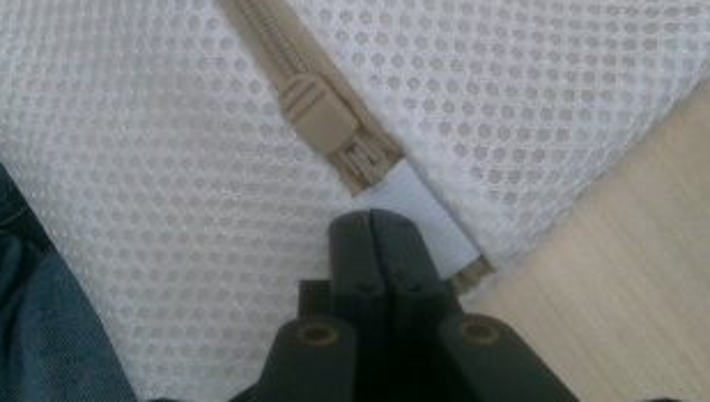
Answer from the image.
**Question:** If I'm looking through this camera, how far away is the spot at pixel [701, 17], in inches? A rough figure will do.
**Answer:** 5

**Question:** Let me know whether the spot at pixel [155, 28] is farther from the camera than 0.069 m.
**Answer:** Yes.

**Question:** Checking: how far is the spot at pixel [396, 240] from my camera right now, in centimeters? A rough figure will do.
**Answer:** 9

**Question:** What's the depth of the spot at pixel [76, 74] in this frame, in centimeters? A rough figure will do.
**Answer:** 12

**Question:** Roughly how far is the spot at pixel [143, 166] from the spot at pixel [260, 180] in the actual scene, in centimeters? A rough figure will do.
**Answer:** 3

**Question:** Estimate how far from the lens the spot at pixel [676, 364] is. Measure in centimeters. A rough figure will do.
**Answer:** 12

